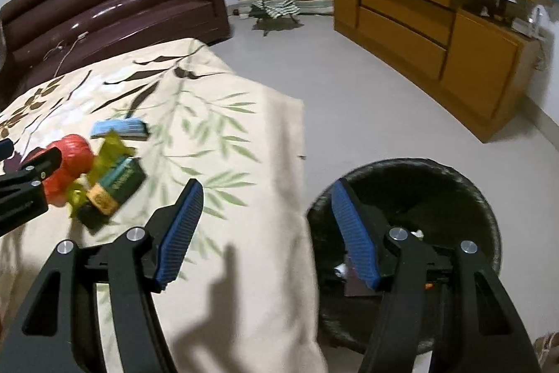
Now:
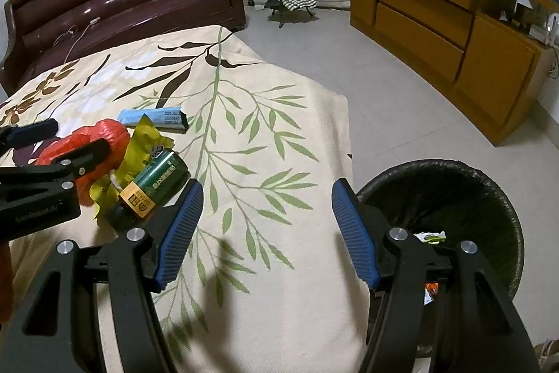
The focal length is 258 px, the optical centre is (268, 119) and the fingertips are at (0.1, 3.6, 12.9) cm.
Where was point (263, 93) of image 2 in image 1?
[217, 101]
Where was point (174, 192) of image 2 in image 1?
[134, 192]
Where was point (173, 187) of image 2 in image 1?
[134, 188]
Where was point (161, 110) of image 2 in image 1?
[126, 121]
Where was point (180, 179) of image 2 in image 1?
[141, 181]
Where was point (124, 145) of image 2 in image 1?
[86, 154]
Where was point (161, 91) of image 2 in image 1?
[131, 103]
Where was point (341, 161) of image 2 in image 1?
[288, 162]
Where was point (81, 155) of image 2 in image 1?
[41, 162]
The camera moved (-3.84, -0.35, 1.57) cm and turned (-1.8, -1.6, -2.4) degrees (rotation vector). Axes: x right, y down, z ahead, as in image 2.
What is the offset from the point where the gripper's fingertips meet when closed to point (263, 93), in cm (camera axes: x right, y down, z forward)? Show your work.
Match in image 1: (217, 101)
Lens distortion: small
Without the rotation = (217, 101) rotated by (1.8, 1.6, 2.4) degrees = (225, 91)
Disparity in x = 225 - 263 = -38 px
Pixels from centre = 225 - 268 = -43 px
Depth = (focal length * move right - pixels from centre * move ahead) / disparity = (258 * (-3.84) - (-43) * 1.57) / (-38) = (-990.72 - (-67.51)) / (-38) = -923.21 / (-38) = 24.3 cm
Right of the camera = (x - centre x) * depth / focal length = (263 - 268) * 24.3 / 258 = -0.5 cm
Down from the camera = (y - centre y) * depth / focal length = (93 - 119) * 24.3 / 258 = -2.4 cm
From the fingertips = (right, down, depth) - fingertips = (-0.5, -2.4, 24.3) - (0.1, 3.6, 12.9) = (-0.6, -6.0, 11.4) cm
Would the fingertips close on that exact spot? no
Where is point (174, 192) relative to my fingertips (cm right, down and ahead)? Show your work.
Match in image 1: (134, 192)
Lens distortion: too large to triangulate
Depth by eye ~ 17.1 cm
Right of the camera ~ -6.7 cm
Down from the camera ~ 5.2 cm
From the fingertips = (right, down, depth) - fingertips = (-6.7, 5.2, 17.1) - (0.1, 3.6, 12.9) = (-6.8, 1.6, 4.2) cm
Would the fingertips close on that exact spot? no
